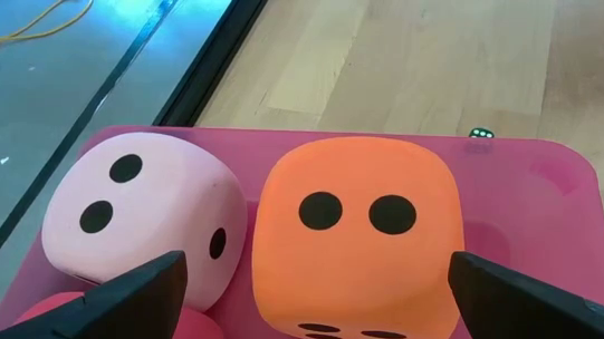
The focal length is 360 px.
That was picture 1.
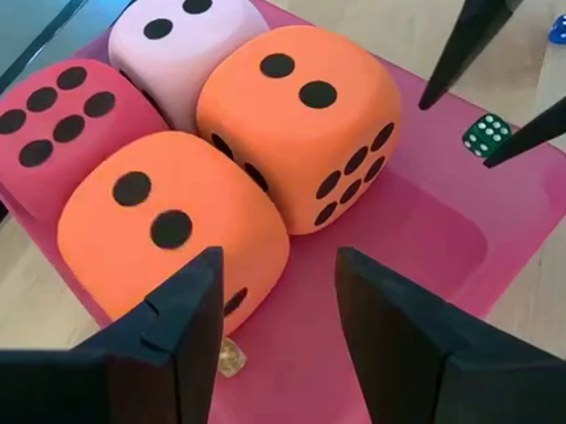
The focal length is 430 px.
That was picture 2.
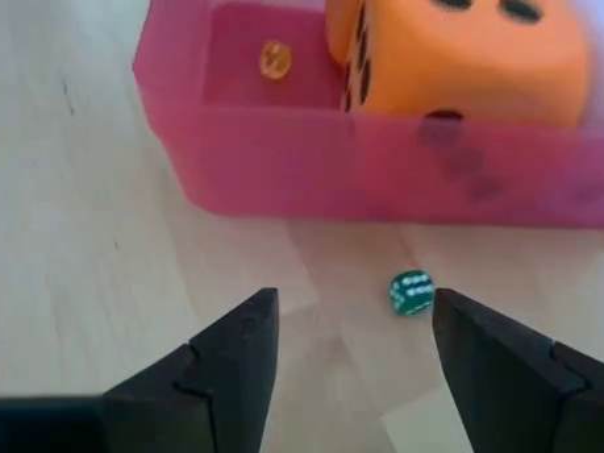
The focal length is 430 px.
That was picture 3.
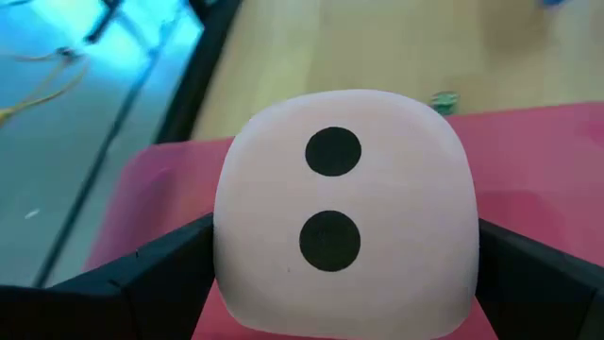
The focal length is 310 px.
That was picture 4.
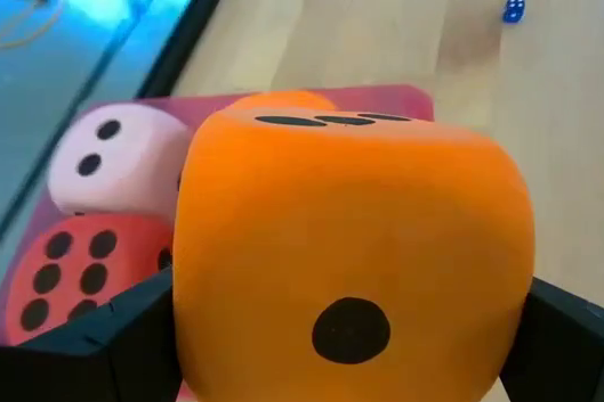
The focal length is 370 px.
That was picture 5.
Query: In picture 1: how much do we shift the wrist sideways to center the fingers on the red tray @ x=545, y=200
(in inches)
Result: Right: 5 inches.
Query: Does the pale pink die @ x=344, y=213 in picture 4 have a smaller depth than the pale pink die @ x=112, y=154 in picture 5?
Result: Yes.
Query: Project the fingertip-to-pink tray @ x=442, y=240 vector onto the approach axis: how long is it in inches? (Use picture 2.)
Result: About 5 inches.
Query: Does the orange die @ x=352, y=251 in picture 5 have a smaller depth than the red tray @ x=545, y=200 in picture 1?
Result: Yes.
